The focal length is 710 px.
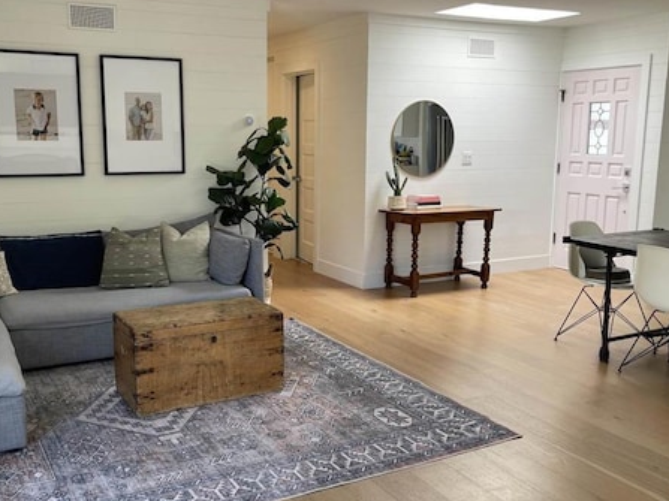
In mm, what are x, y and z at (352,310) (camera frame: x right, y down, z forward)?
(148, 504, 5962)

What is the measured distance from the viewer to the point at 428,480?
3.04 metres

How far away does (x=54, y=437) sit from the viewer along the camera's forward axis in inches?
133

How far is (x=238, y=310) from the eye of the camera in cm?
395

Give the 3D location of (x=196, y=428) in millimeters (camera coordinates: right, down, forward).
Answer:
(-691, 893, 3507)

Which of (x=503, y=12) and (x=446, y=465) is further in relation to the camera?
(x=503, y=12)

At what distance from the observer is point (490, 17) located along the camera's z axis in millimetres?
6644

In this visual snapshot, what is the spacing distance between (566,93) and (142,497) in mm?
6317

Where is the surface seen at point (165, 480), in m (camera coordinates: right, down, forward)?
(-0.72, 0.98, 2.97)

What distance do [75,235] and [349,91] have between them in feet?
9.89

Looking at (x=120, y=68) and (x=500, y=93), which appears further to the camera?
(x=500, y=93)

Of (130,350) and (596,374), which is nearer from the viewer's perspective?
(130,350)

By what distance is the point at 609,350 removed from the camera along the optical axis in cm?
499

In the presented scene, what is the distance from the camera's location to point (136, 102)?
541cm

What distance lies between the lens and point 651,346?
5.03 meters

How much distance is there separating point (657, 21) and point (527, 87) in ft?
4.36

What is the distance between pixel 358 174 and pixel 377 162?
0.71ft

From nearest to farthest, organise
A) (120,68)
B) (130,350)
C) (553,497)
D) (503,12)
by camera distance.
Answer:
1. (553,497)
2. (130,350)
3. (120,68)
4. (503,12)

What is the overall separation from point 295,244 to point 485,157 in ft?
7.81

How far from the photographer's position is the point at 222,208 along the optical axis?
224 inches

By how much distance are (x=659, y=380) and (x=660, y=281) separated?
24.5 inches

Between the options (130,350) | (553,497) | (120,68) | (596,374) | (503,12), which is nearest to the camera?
(553,497)

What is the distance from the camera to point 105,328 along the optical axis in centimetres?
442
